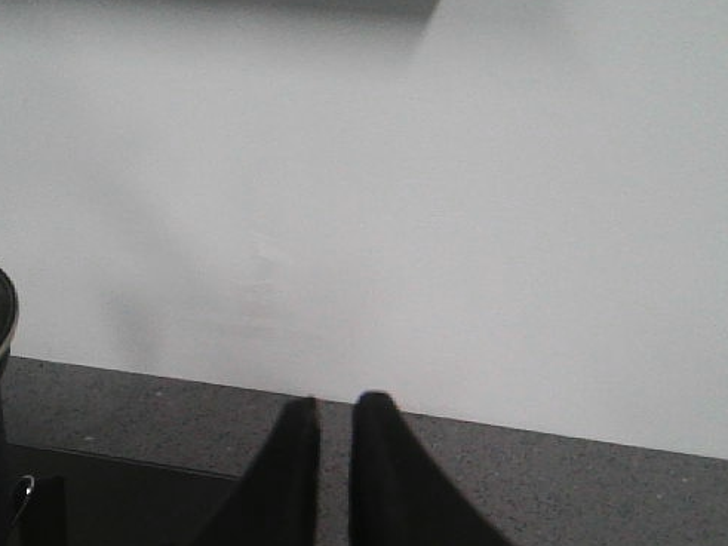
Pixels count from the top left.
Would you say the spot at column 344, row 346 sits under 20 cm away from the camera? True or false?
false
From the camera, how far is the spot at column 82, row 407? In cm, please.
49.3 cm
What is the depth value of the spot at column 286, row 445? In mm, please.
94 mm
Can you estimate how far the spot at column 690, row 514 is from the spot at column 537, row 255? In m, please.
0.175 m
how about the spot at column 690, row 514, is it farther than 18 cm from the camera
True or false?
true
